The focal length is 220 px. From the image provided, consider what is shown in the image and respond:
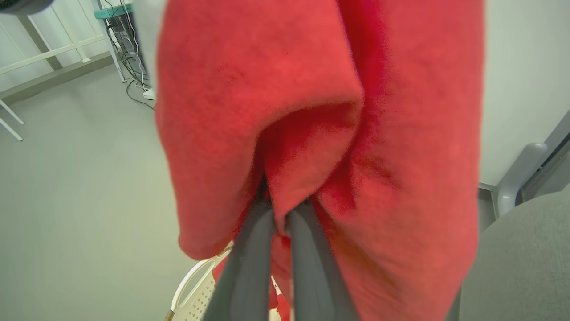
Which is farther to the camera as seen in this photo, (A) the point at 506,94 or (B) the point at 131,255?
(B) the point at 131,255

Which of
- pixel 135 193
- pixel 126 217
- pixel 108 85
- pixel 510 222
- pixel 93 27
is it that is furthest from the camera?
pixel 93 27

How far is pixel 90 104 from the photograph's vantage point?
1444mm

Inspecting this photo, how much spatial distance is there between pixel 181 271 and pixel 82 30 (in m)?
2.588

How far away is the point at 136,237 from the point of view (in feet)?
2.123

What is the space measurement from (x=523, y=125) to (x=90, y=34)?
3.020 m

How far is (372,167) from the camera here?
68mm

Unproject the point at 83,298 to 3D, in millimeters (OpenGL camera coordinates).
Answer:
(-513, -356, -526)

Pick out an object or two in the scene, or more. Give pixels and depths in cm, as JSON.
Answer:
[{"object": "cream perforated basket", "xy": [195, 290], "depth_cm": 39.9}]

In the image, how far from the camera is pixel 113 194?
79.1cm

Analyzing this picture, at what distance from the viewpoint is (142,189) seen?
2.618 ft

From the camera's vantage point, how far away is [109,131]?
1139mm

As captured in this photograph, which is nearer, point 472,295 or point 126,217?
point 472,295

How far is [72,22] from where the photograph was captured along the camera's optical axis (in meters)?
1.853

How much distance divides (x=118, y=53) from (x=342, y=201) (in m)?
2.047

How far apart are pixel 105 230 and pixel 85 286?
0.575 ft

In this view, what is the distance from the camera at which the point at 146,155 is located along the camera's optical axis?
0.947 m

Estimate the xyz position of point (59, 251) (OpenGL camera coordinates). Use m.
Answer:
(-0.686, -0.282, -0.628)
